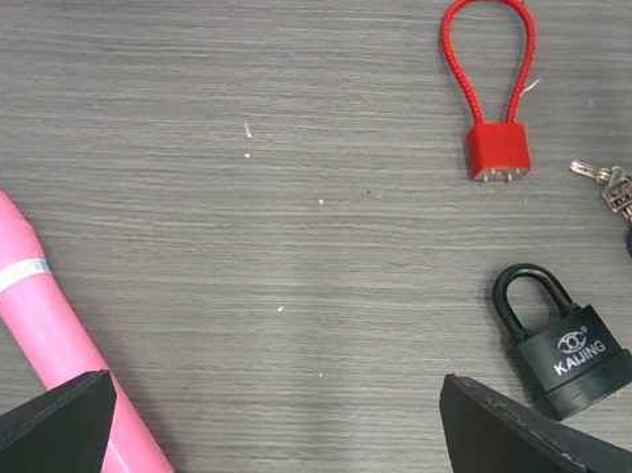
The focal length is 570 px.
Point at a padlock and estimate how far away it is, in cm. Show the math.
Pixel: (574, 364)
Opposite edges: (516, 266), (597, 401)
Apparent span = sqrt((597 - 516)**2 + (401 - 266)**2) = 157 px
Actual span ~ 8.8 cm
Distance from the camera = focal length * actual span / apparent span = 570 * 8.8 / 157 = 31.9 cm
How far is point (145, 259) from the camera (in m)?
0.35
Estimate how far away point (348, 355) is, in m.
0.34
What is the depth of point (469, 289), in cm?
34.4
